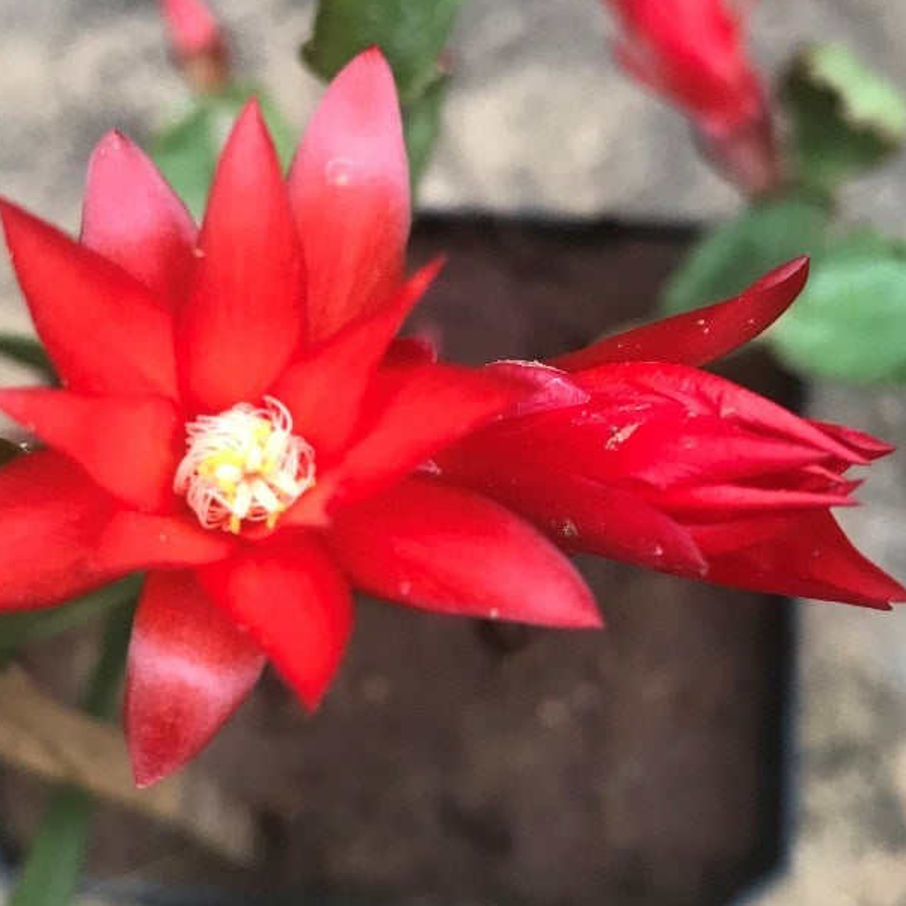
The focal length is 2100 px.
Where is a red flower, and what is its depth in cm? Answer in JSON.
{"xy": [234, 433], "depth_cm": 14.4}
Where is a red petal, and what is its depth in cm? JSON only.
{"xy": [243, 278], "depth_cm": 14.2}
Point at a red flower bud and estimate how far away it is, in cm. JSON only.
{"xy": [695, 44], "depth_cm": 21.6}
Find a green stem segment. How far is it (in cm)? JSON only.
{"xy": [33, 897], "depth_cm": 19.3}
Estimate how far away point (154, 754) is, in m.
0.139
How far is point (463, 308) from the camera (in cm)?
24.8
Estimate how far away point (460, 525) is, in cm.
13.9
